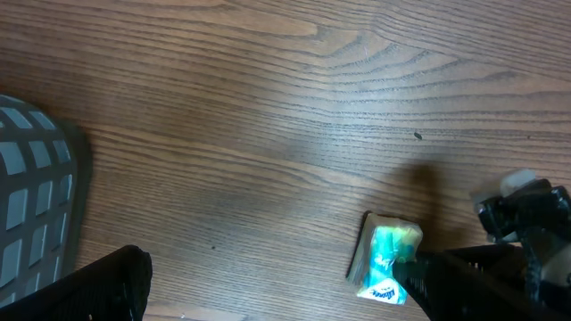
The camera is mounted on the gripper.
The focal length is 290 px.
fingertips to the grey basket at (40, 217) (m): 0.188
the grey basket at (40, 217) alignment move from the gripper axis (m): left 0.162; down 0.044
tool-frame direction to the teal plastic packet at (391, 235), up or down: down
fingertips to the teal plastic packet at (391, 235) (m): 0.192
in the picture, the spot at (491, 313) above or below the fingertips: below
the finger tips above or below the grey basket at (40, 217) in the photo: below
